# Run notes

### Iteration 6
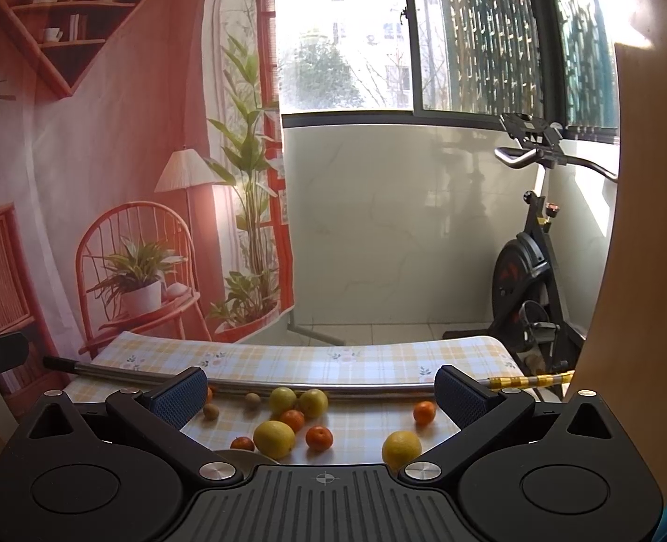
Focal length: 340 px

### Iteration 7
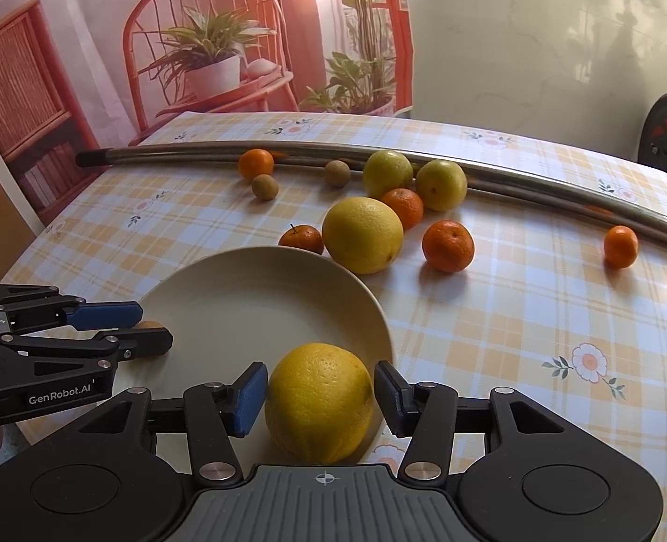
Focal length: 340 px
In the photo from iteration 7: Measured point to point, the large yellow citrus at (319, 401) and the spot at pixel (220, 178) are 1 ft apart.
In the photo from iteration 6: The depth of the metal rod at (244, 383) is 2 ft.
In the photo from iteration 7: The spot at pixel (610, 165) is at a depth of 1 ft.
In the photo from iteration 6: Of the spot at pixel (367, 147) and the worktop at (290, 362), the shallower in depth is the worktop at (290, 362).
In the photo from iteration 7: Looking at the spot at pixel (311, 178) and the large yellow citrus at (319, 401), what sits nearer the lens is the large yellow citrus at (319, 401).
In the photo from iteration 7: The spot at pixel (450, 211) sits 1 ft from the camera.
